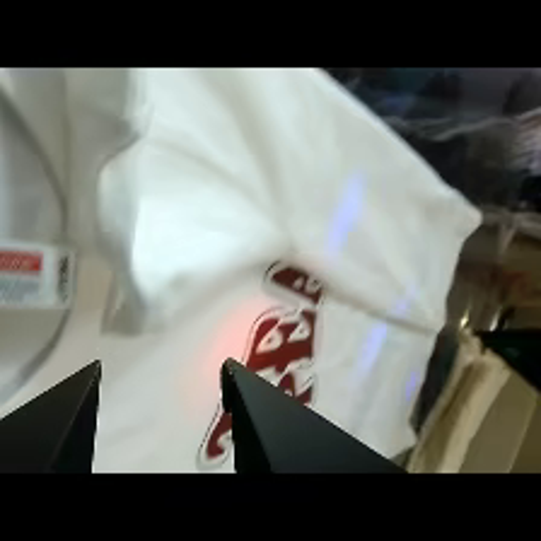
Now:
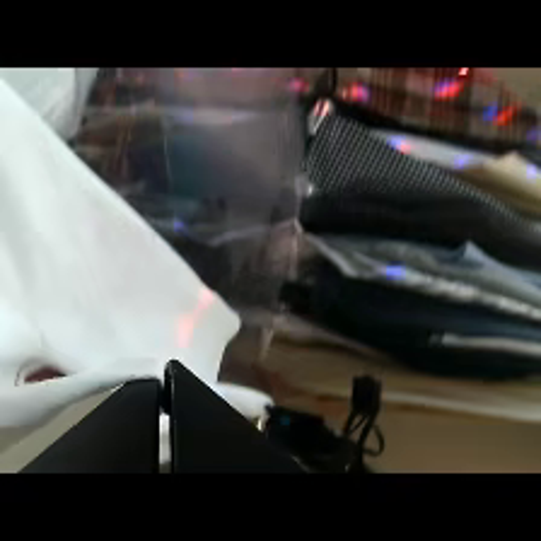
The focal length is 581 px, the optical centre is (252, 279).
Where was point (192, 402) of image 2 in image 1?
on the gripper
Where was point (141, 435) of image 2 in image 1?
on the gripper
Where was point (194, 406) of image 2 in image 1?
on the gripper
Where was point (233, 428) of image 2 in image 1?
on the gripper
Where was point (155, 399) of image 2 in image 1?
on the gripper
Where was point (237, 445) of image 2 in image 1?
on the gripper
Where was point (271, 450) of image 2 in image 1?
on the gripper
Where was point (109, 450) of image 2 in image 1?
on the gripper
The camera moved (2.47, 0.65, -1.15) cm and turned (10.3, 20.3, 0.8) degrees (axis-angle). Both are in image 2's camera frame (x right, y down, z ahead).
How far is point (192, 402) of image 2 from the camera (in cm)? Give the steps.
Match in image 1: it moves with the camera, so can't triangulate
Depth by eye ≈ 13.0 cm
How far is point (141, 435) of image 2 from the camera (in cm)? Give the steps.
Match in image 1: it moves with the camera, so can't triangulate
Depth by eye ≈ 11.8 cm
